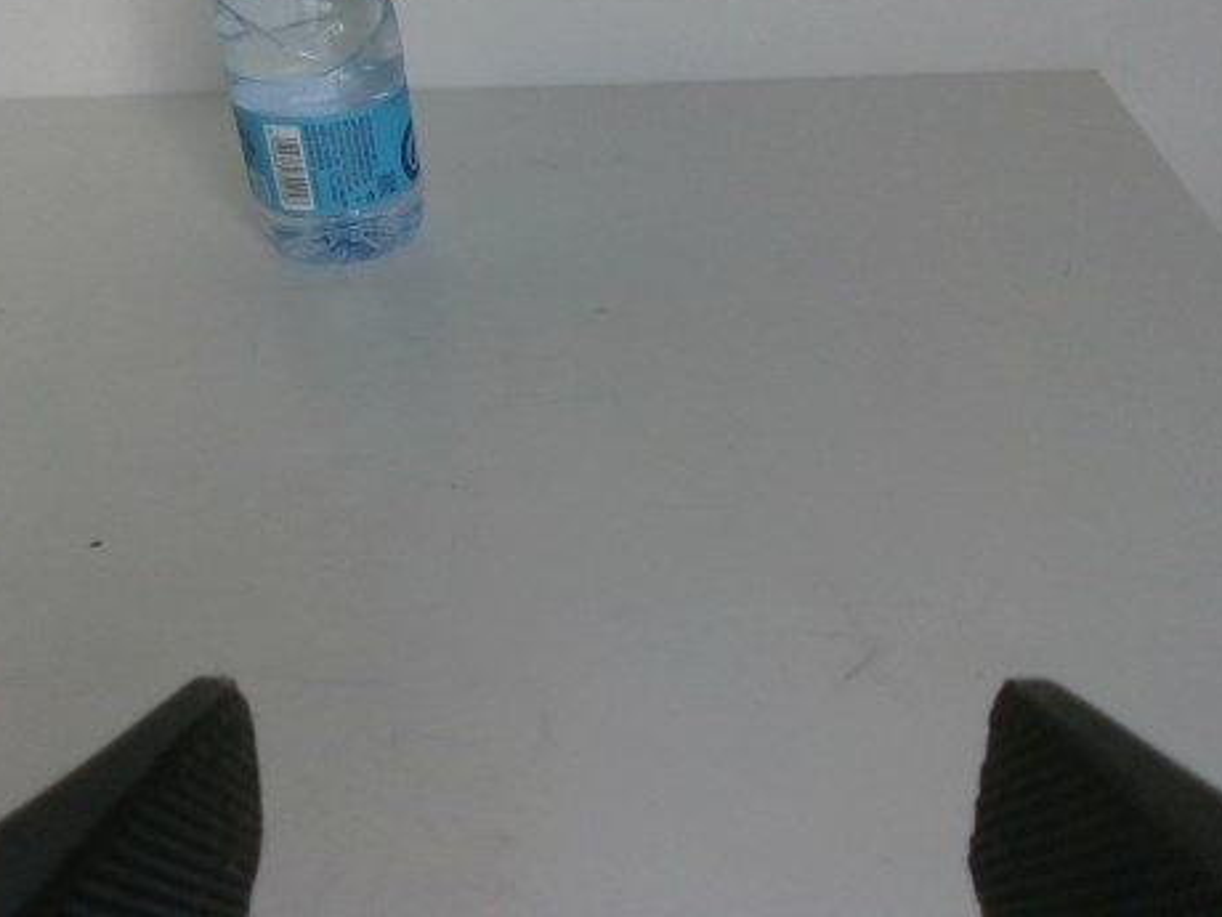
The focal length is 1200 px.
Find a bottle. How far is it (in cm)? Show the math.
Pixel: (306, 22)
Endpoints: (237, 120), (404, 87)
Size in pixels = √((404 - 237)² + (120 - 87)²) = 170 px
Real size ≈ 6.2 cm
Depth = focal length · real size / size in pixels = 1200 · 6.2 / 170 = 43.8 cm
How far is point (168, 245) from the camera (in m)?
0.490
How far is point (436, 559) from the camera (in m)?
0.336
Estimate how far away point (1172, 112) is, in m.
0.590
